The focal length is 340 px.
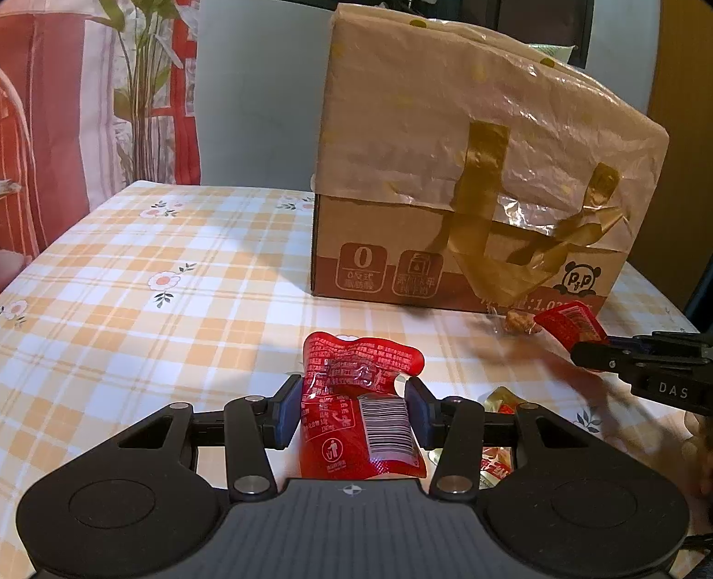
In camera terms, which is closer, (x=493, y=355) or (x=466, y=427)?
(x=466, y=427)

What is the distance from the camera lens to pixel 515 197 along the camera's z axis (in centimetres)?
22.5

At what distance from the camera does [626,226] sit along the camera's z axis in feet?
0.77

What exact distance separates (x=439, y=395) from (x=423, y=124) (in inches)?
6.93

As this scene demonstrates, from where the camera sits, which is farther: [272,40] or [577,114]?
[272,40]

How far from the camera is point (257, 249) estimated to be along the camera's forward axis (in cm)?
33.5

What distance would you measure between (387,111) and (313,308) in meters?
0.16

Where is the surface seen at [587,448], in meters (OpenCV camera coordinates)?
(0.056, 0.037, 0.062)

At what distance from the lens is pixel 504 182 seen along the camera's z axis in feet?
0.72

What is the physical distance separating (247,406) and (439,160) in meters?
0.19

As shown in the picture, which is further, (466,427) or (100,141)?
(100,141)

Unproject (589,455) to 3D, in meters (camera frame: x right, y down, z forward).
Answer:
(0.054, 0.038, 0.059)

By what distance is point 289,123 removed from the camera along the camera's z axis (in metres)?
1.23

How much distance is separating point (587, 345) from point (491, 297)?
86mm

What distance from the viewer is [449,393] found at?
0.698 feet

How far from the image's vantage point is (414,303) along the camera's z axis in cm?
28.3

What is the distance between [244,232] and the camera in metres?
0.36
